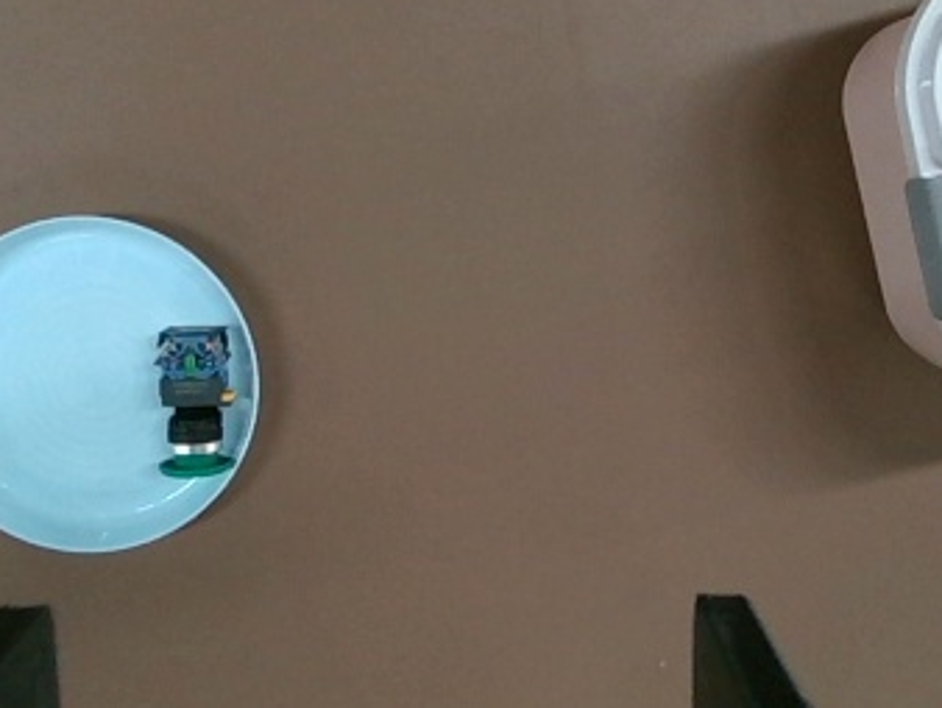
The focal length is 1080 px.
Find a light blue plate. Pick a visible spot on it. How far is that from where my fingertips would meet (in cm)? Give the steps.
Where the fingertips would meet: pixel (381, 618), depth ≈ 16.4 cm
Light blue plate: pixel (40, 413), depth ≈ 59.8 cm
Forward = object depth - fingertip depth = 59.8 - 16.4 = 43.4 cm
Right of the fingertips ≈ -21.7 cm
Down from the fingertips ≈ 5.1 cm
Straight-line distance = √(forward² + right² + down²) = √(43.4² + (-21.7)² + 5.1²) = 48.8 cm
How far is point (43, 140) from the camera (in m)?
0.591
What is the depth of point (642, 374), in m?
0.612
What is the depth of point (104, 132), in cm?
59.2
